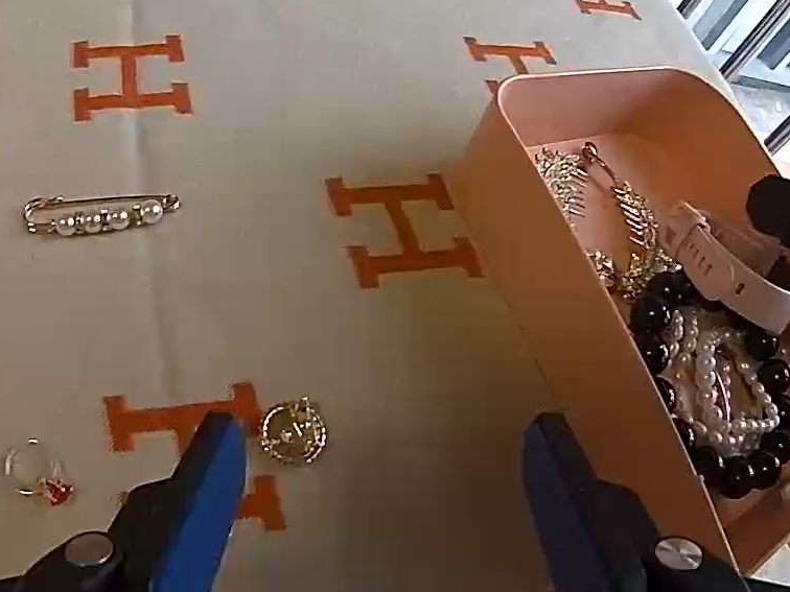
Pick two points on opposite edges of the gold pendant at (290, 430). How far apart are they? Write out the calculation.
Actual size ≈ 1.9 cm
Edges: (284, 401), (299, 465)
Size in pixels = √((299 - 284)² + (465 - 401)²) = 66 px
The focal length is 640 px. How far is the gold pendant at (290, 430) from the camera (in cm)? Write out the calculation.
Distance = focal length × actual size / size in pixels = 640 × 1.9 / 66 = 18.4 cm
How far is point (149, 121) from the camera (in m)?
0.222
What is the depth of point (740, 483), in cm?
18.6
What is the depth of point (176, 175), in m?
0.214
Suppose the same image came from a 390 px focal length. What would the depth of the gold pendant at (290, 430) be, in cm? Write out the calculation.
Distance = focal length × actual size / size in pixels = 390 × 1.9 / 66 = 11.2 cm
